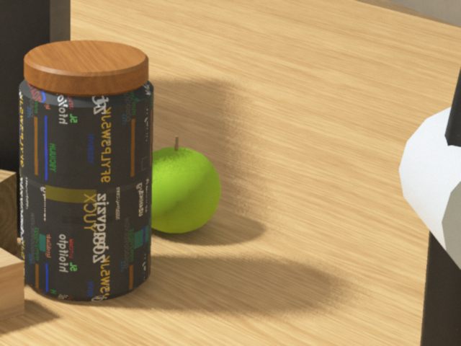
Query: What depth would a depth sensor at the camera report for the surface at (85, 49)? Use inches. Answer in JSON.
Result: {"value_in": 38.6}
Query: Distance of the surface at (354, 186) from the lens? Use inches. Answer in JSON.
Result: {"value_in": 47.0}
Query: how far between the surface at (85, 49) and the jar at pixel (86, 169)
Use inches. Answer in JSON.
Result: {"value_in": 3.2}
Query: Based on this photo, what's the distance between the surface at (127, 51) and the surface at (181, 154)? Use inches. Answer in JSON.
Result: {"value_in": 4.7}
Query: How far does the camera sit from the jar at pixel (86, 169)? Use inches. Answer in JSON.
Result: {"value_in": 37.4}
